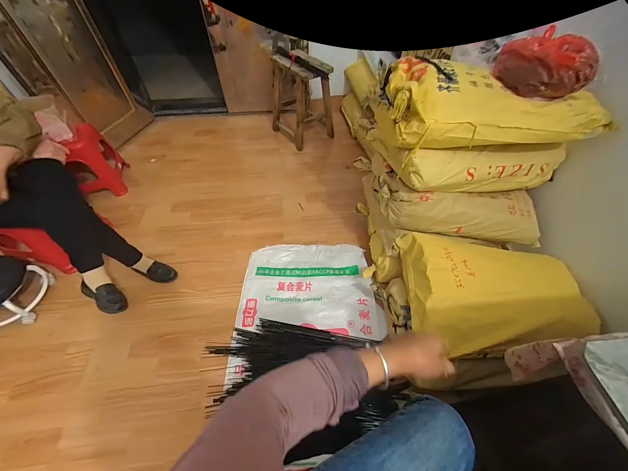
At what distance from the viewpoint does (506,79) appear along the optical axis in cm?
87.0

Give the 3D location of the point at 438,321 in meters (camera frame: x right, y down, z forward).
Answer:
(0.429, 0.297, 0.913)

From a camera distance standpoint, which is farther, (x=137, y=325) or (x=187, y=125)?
(x=187, y=125)

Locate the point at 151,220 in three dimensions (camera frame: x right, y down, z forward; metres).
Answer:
(-1.023, -0.097, 1.668)

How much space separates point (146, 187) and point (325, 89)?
148.4 centimetres

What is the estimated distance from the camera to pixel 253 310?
4.109ft

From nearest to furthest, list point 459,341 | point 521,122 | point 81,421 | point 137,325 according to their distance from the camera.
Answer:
point 521,122
point 459,341
point 81,421
point 137,325

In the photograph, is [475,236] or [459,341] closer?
[459,341]

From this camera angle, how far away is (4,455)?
950 mm

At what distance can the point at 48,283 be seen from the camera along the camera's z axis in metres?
1.314

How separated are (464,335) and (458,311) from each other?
0.078 m

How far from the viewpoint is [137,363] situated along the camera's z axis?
1.109 meters

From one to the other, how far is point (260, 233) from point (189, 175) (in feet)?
2.699

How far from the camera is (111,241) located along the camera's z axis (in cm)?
121.9

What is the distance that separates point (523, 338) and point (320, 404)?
0.963 metres

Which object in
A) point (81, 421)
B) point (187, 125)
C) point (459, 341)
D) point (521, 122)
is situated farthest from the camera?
point (187, 125)

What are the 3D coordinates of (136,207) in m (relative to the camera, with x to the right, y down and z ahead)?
(-1.162, -0.184, 1.739)

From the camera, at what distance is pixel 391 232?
1.210 meters

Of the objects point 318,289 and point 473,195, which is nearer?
point 473,195

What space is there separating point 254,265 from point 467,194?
1043 millimetres

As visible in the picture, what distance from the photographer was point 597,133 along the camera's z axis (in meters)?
0.871

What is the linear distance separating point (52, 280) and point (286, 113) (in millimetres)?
2113

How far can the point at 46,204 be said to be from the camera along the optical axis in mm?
983
